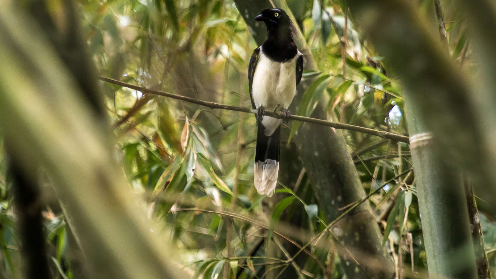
The distance from the bamboo leaf @ (306, 103) to the black and white bird @ (273, 92) is 49 cm.
The estimated length of the black and white bird is 39 cm.
The estimated width of the black and white bird is 9 cm.
